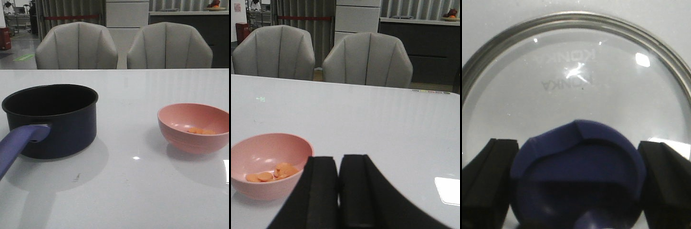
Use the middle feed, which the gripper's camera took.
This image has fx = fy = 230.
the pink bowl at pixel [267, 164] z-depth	404 mm
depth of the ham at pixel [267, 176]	380 mm
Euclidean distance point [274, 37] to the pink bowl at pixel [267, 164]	1192 mm
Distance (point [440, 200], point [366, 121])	290 mm
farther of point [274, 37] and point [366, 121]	point [274, 37]
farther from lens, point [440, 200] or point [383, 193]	point [440, 200]
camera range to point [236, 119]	582 mm
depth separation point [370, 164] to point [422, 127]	510 mm
